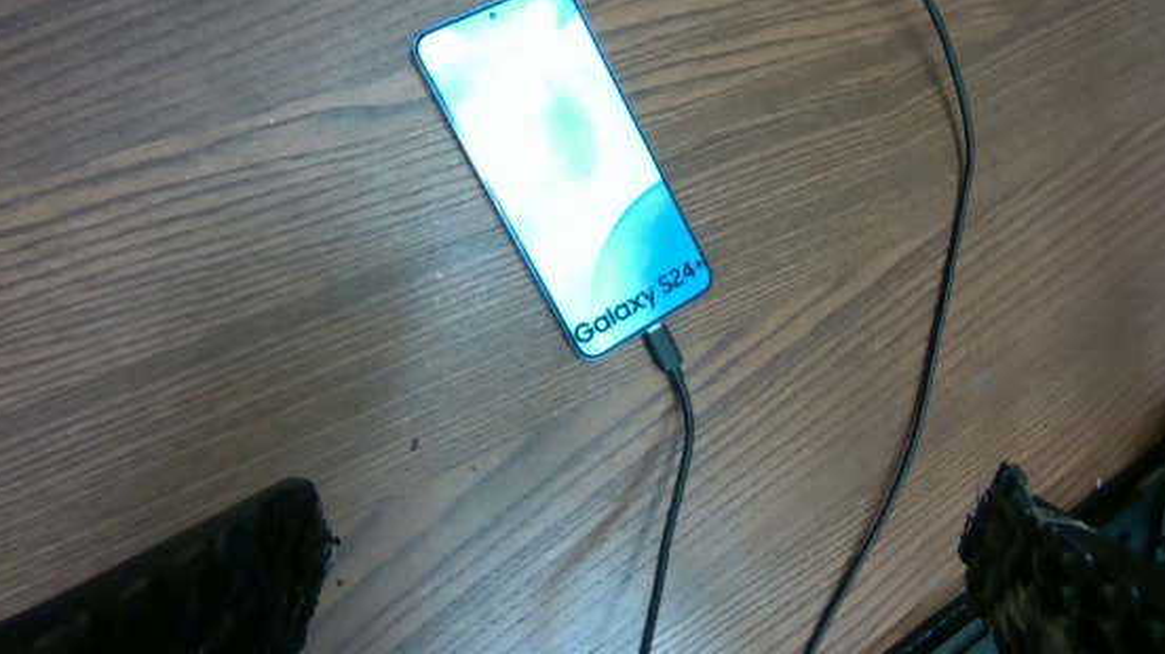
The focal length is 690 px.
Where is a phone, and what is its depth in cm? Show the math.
Location: (511, 62)
Opposite edges: (484, 6), (645, 327)
Size in pixels = √((645 − 484)² + (327 − 6)²) = 359 px
Actual size ≈ 15.6 cm
Depth = focal length × actual size / size in pixels = 690 × 15.6 / 359 = 30.0 cm
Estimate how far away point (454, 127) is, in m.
0.288
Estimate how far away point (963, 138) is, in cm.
39.7
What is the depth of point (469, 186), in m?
0.295
